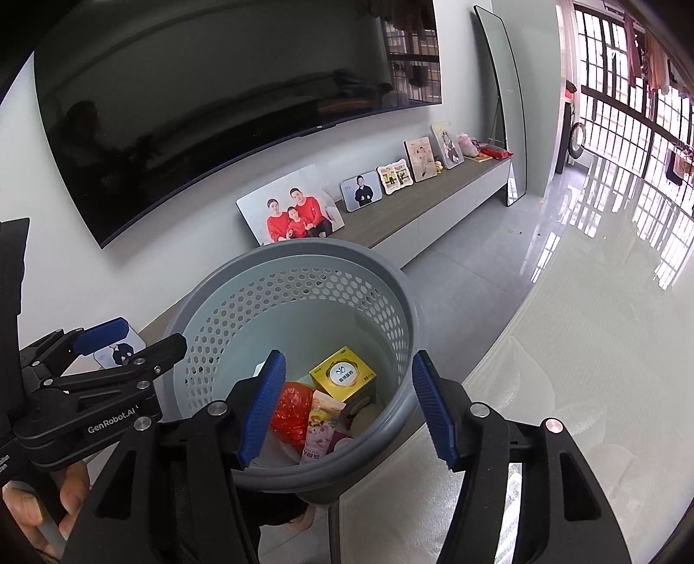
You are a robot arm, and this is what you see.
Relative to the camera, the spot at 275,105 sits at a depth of fifty-eight centimetres.
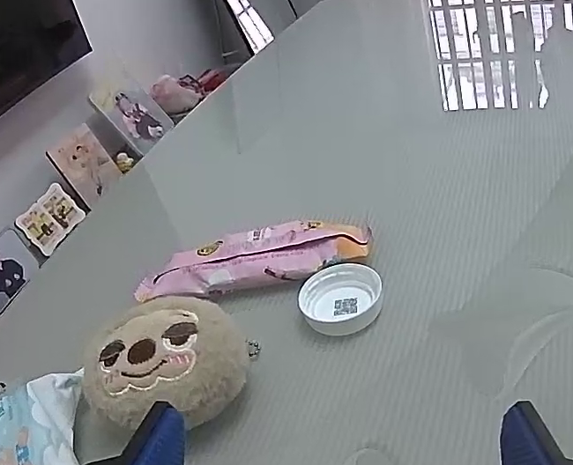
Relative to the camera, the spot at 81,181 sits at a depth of one hundred thirty centimetres.
